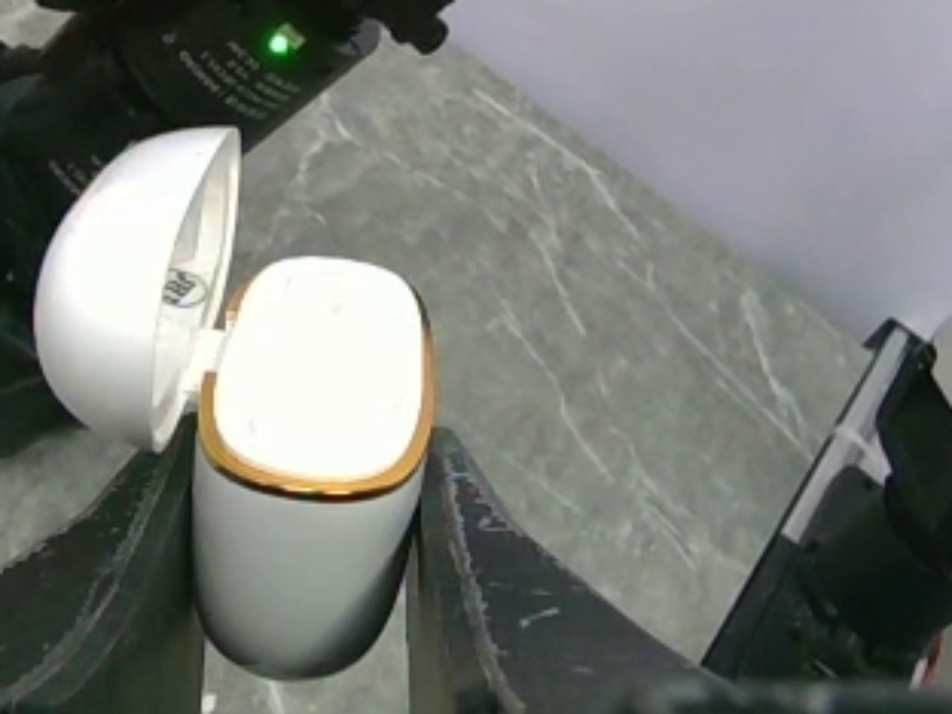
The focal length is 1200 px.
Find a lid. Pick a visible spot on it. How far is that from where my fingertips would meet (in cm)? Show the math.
Where the fingertips would meet: pixel (320, 448), depth: about 14.9 cm
Lid: pixel (138, 260), depth: about 11.5 cm
Forward = object depth - fingertip depth = 11.5 - 14.9 = -3.4 cm
Right of the fingertips: about -1.6 cm
Down from the fingertips: about -2.2 cm
Distance = sqrt(forward^2 + right^2 + down^2) = sqrt((-3.4)^2 + (-1.6)^2 + (-2.2)^2) = 4.4 cm
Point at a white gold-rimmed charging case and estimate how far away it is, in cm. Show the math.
Location: (306, 389)
Edges: (119, 159), (395, 595)
Size in pixels = sqrt((395 - 119)^2 + (595 - 159)^2) = 516 px
Physical size: about 5.3 cm
Distance = focal length * physical size / size in pixels = 1200 * 5.3 / 516 = 12.3 cm
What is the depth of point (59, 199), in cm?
34.4
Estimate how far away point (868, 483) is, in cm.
60.6
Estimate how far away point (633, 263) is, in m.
0.73
